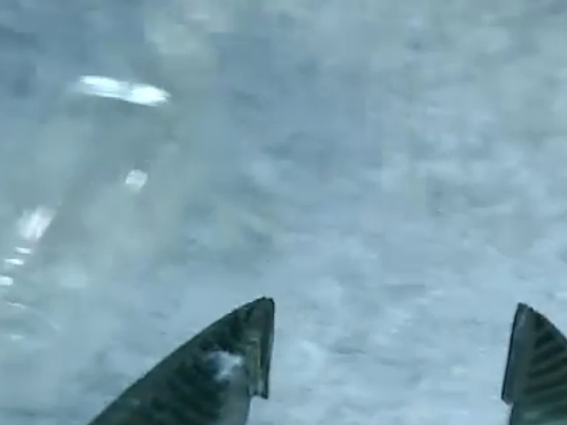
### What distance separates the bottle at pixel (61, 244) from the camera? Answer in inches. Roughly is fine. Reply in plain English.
About 7 in.

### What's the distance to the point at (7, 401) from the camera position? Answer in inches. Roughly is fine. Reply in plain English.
I'd say 8 in.

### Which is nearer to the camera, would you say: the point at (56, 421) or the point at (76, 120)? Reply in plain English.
The point at (76, 120), I think.

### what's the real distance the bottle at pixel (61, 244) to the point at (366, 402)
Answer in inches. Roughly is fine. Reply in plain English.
It comes to 4 in.

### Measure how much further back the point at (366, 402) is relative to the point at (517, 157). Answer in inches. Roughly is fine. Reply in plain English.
The point at (366, 402) sits 1 in further back.

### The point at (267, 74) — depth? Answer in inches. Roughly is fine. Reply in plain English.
Close to 6 in.

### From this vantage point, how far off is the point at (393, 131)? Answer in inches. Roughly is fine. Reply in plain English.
About 6 in from the camera.

